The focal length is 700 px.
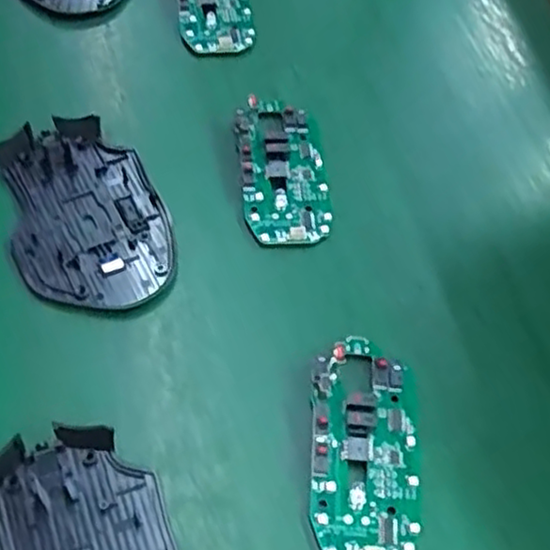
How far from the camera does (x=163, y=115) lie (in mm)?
398

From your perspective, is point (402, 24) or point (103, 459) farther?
point (402, 24)

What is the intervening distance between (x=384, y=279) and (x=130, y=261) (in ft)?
0.410

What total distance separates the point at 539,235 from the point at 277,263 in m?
0.142

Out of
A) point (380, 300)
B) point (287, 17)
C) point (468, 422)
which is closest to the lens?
point (468, 422)

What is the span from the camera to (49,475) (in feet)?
0.901

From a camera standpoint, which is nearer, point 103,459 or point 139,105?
point 103,459

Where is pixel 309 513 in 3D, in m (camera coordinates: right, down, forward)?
(0.014, 0.096, 0.276)

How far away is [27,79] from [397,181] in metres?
0.211

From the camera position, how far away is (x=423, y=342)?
1.082 ft

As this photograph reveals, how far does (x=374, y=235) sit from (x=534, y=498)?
148 millimetres

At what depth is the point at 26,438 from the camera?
27.5 centimetres

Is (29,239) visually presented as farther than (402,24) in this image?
No

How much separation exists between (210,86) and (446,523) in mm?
267

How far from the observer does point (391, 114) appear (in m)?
0.422

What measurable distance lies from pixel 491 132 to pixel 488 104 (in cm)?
2.1

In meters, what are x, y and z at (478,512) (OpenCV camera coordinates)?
(0.084, 0.099, 0.286)

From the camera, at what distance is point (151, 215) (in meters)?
0.355

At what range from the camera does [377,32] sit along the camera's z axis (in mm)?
456

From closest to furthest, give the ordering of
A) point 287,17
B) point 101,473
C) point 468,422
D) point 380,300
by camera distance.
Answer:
point 101,473, point 468,422, point 380,300, point 287,17

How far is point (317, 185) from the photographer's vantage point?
0.371 m

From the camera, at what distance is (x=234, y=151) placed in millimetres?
377

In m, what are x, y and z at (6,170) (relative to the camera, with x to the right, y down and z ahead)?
(-0.133, -0.051, 0.347)
